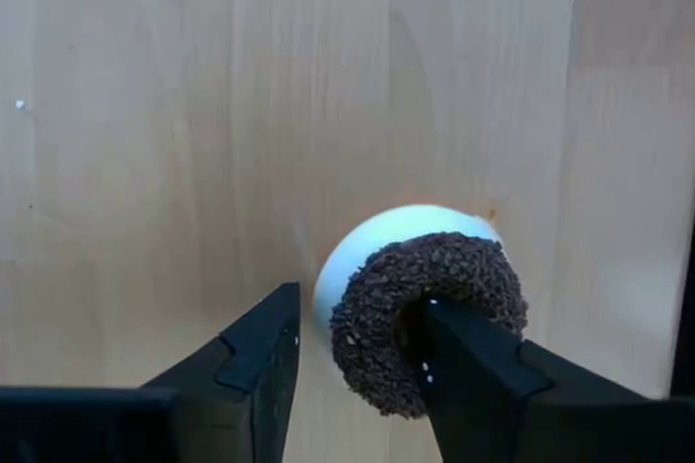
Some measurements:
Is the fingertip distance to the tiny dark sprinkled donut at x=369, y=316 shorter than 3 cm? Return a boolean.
True

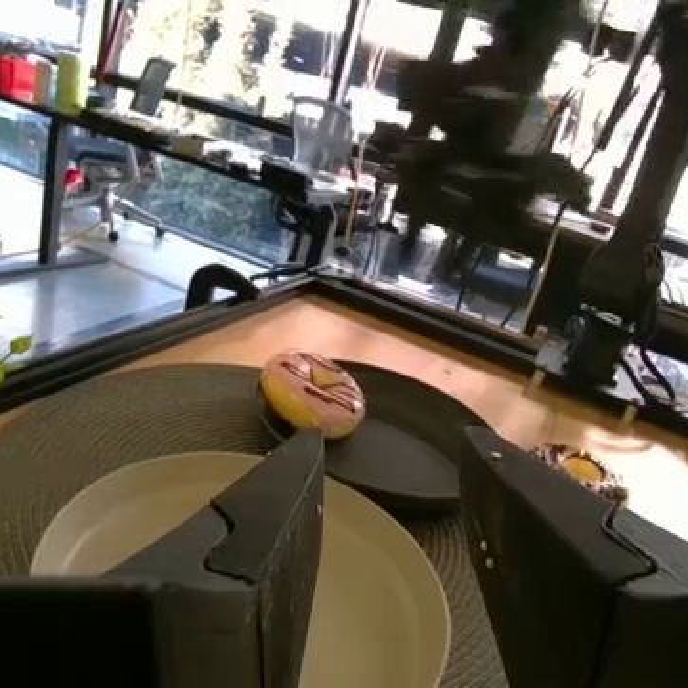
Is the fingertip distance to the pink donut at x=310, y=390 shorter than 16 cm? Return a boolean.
False

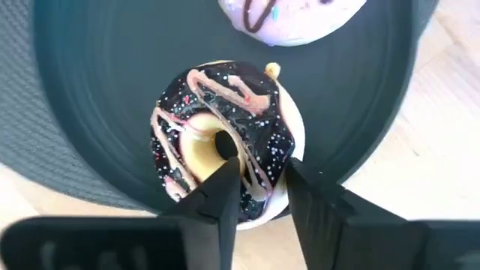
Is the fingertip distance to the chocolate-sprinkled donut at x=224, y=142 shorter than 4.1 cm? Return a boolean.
True

